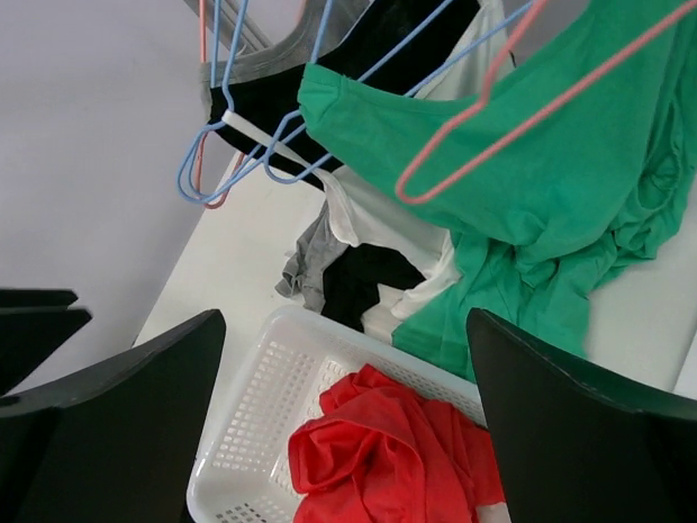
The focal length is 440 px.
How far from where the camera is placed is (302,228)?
2.293 ft

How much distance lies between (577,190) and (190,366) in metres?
0.381

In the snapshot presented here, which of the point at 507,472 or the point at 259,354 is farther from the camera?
the point at 259,354

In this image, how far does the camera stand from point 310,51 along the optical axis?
434mm

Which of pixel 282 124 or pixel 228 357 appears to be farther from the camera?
pixel 228 357

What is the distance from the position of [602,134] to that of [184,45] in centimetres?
73.4

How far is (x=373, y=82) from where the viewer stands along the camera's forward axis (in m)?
0.407

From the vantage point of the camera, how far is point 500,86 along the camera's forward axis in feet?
1.120

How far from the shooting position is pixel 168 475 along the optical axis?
0.103 m

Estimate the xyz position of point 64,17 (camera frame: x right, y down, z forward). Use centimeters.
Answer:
(-42.3, -36.3, 65.3)

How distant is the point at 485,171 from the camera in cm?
37.7

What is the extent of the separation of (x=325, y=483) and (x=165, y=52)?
2.475 ft

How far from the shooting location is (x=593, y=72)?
321 millimetres

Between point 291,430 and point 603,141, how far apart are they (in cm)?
47.8

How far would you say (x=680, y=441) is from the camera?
54 millimetres

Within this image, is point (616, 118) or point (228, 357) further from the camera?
point (228, 357)

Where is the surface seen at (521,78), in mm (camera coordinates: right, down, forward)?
(132, -140, 337)

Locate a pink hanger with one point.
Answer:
[400, 189]
